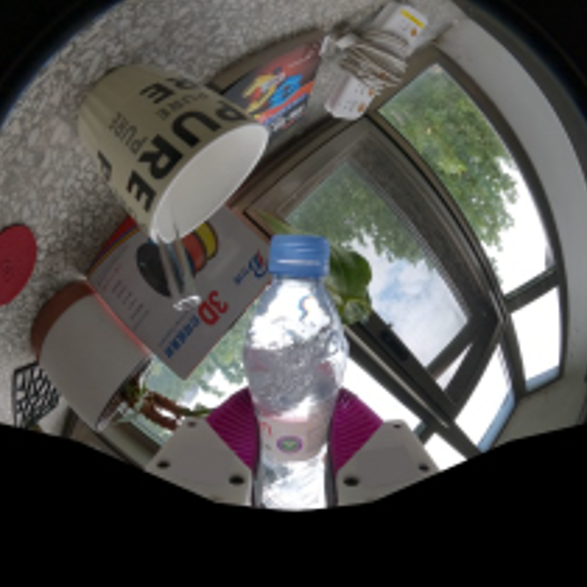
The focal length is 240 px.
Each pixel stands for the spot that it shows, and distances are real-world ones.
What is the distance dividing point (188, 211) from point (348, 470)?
15.9 cm

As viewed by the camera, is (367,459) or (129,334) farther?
(129,334)

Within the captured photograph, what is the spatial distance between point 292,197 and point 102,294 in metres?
0.527

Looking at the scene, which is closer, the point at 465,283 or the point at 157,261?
the point at 157,261

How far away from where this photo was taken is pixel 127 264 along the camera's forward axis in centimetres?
26.1

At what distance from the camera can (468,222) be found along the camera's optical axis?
2.406 feet

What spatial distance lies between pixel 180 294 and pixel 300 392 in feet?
0.223

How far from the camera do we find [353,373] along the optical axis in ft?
2.381

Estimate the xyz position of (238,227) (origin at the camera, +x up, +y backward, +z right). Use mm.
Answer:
(84, -300, -70)

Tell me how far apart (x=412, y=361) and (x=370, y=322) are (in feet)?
0.648

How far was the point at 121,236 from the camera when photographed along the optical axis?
25.7 centimetres

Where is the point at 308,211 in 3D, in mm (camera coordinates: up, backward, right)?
(229, -653, 43)

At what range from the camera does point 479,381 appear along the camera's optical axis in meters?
0.763

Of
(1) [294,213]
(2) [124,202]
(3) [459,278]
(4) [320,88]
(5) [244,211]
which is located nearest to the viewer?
(2) [124,202]

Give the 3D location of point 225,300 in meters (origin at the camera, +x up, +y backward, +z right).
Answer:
(-0.009, -0.294, -0.084)

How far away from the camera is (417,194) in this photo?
2.340 ft

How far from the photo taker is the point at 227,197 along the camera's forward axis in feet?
0.547

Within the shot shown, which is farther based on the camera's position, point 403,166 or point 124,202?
point 403,166

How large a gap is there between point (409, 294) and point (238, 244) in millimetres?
619

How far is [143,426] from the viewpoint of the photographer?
0.585m

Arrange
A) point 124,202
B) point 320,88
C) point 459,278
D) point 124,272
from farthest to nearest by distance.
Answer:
point 459,278, point 320,88, point 124,272, point 124,202

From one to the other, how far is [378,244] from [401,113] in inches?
21.42

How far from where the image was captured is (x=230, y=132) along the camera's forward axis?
87 mm
